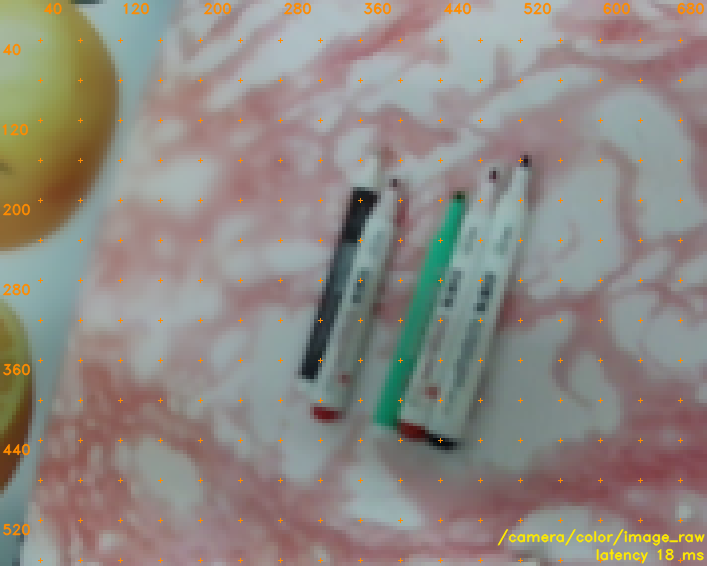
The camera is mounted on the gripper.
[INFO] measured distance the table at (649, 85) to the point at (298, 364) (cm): 23.6
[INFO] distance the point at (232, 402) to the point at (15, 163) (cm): 38.6
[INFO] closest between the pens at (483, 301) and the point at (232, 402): pens at (483, 301)
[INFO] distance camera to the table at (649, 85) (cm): 29.8
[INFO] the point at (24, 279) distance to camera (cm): 66.0
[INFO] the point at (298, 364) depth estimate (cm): 39.8
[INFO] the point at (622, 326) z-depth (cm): 27.9
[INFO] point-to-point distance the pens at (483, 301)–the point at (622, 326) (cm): 6.3
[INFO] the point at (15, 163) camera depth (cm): 64.3
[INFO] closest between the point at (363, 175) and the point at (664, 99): point at (664, 99)
